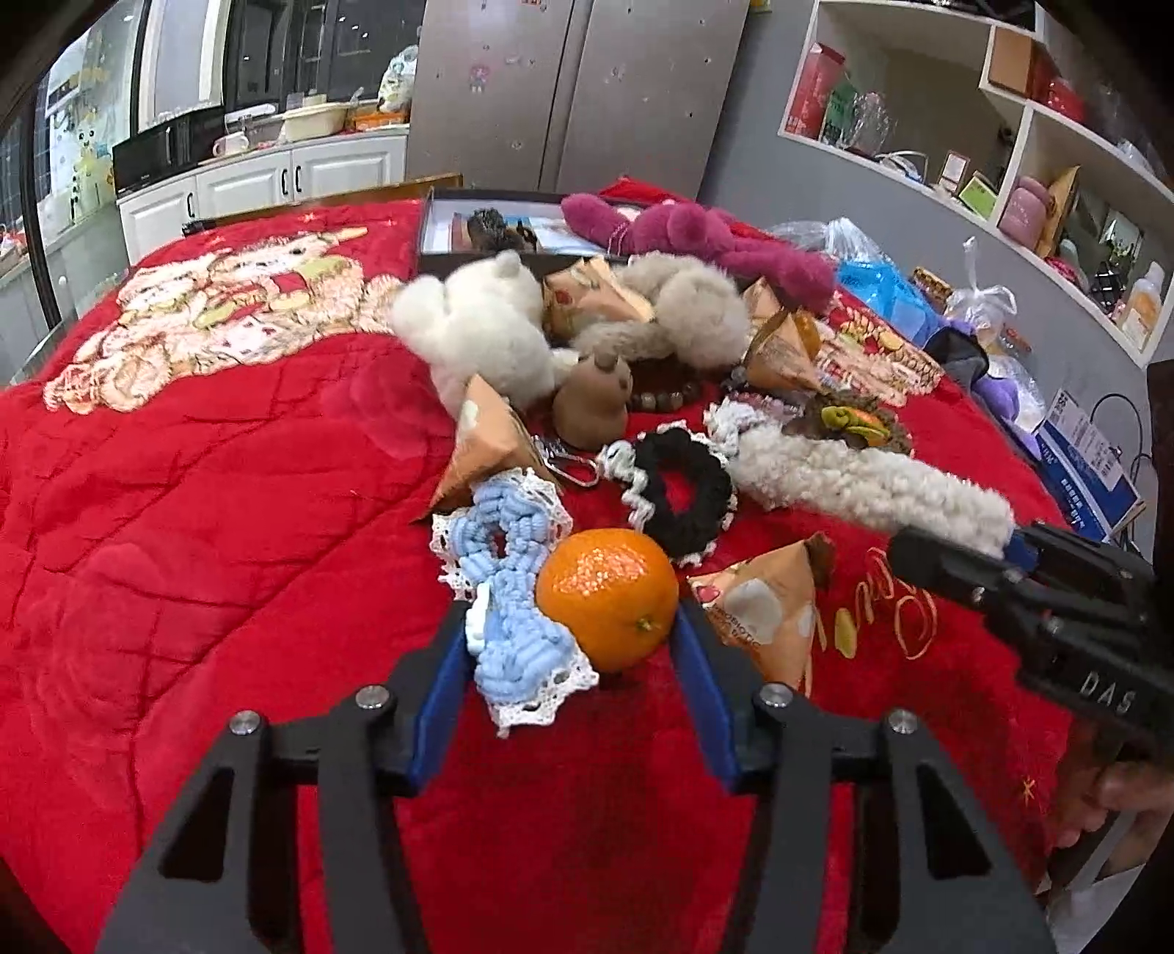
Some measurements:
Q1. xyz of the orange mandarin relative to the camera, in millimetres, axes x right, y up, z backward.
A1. (8, -26, -107)

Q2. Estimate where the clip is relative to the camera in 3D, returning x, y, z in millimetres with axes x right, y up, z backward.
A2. (102, 2, -134)

